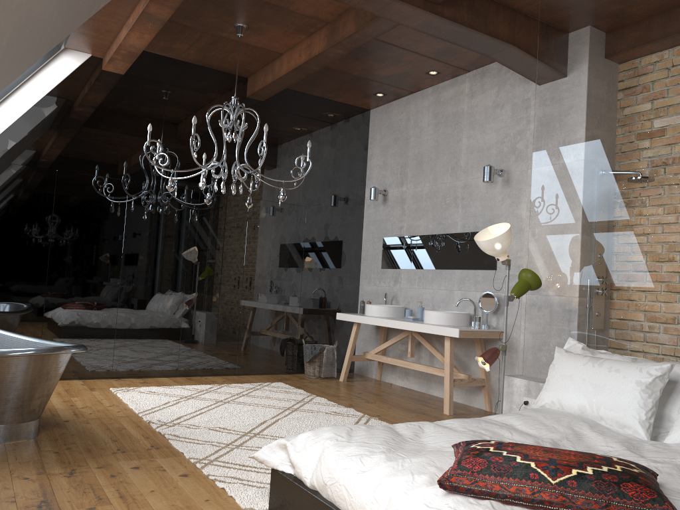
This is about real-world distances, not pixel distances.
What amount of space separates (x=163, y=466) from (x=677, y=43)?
13.0 ft

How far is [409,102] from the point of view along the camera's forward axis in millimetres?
6906

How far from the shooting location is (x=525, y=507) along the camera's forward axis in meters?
1.89

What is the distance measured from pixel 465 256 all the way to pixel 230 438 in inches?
120

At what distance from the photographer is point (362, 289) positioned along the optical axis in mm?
7408

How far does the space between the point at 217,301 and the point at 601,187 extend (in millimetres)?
4099

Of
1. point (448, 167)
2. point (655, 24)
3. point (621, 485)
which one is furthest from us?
point (448, 167)

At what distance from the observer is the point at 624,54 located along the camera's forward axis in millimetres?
3917

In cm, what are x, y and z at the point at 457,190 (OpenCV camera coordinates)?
(121, -66, 609)

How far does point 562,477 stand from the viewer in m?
1.89

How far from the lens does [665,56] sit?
12.1 feet

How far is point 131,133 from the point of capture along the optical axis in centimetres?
601

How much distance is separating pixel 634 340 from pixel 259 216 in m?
4.23

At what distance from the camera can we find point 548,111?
4.40 m

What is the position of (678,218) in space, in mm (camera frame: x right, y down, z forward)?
(2027, -221, 3527)

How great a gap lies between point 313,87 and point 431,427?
4919 millimetres

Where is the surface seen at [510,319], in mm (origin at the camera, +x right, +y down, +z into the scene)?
(1549, 583, 5355)

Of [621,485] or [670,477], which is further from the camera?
[670,477]

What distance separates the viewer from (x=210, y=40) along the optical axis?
224 inches

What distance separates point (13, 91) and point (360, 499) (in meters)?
5.08

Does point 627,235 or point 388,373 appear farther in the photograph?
point 388,373

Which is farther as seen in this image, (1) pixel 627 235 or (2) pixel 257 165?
(2) pixel 257 165

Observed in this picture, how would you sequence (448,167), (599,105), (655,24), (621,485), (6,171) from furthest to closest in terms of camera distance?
(448,167), (6,171), (599,105), (655,24), (621,485)
